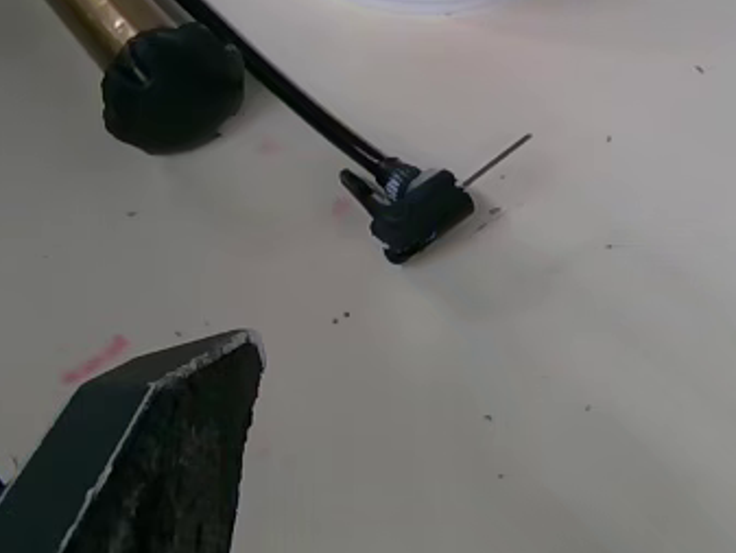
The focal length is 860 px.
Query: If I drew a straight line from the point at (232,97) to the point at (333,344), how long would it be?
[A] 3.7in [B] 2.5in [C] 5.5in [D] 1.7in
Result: A
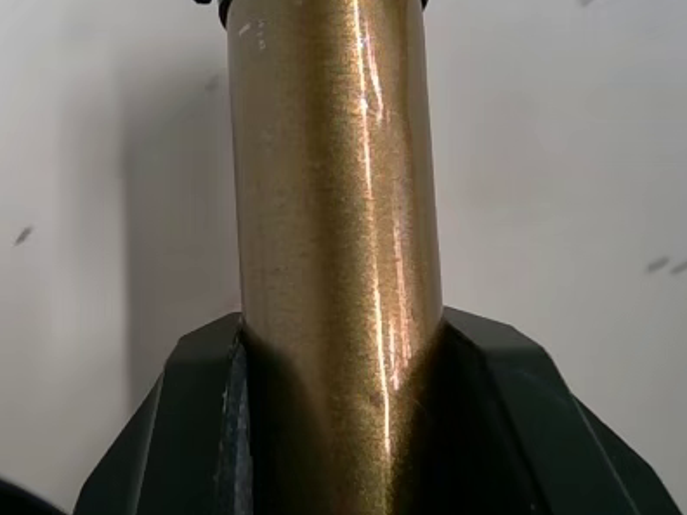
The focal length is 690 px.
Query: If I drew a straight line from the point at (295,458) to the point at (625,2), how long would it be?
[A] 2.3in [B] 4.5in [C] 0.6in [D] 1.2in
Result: B
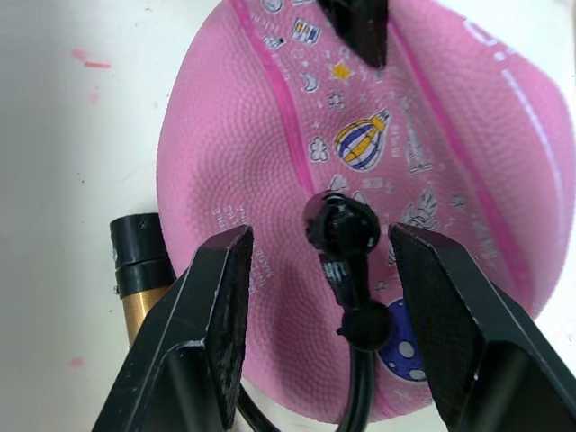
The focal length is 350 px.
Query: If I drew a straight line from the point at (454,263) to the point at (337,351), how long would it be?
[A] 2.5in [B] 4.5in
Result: A
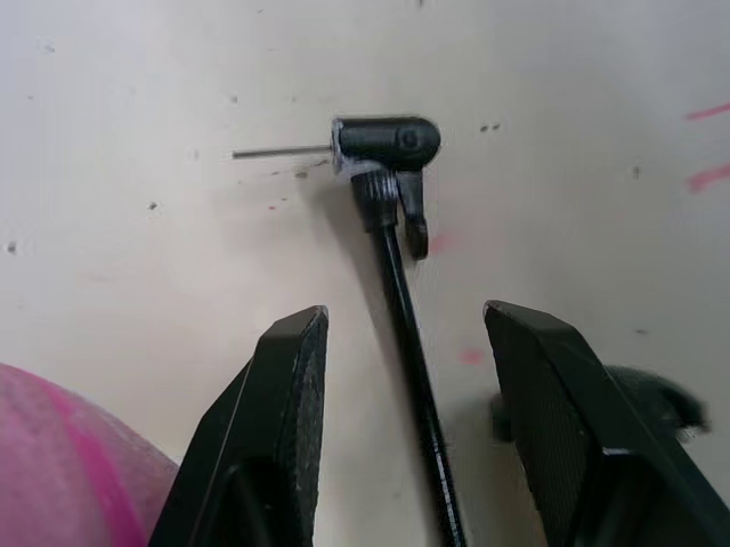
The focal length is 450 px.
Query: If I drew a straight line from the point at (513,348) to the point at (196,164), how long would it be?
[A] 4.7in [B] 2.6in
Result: A
